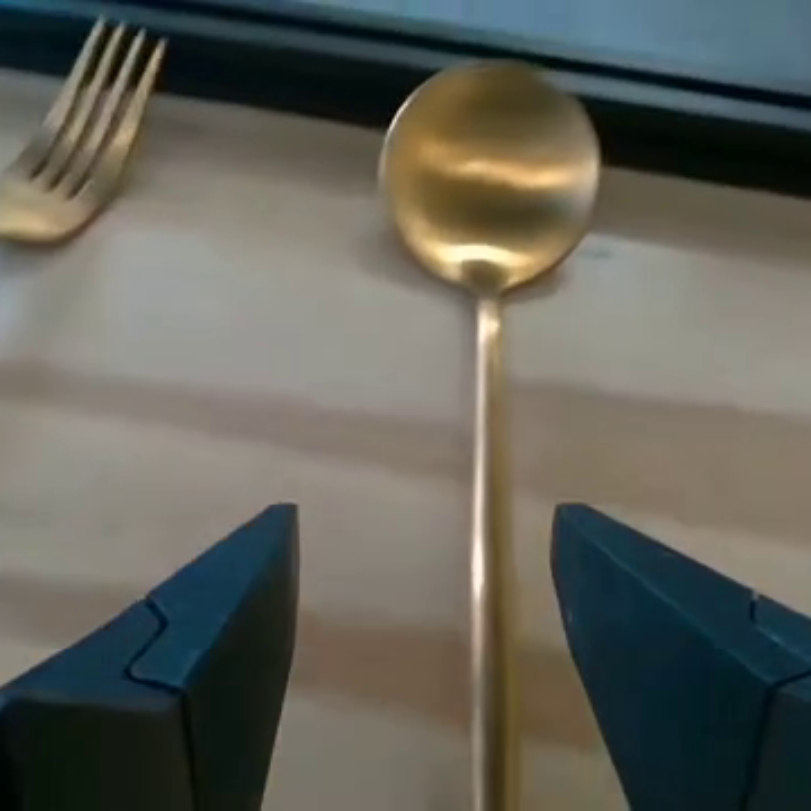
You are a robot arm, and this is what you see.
To be horizontally centred in the photo, the gold fork at (x=50, y=192) would need to move right.
Toward the gold spoon at (x=492, y=143), the gold fork at (x=50, y=192) needs a camera-frame move of 10.4 cm to the right, 0.8 cm up and 0.9 cm back.
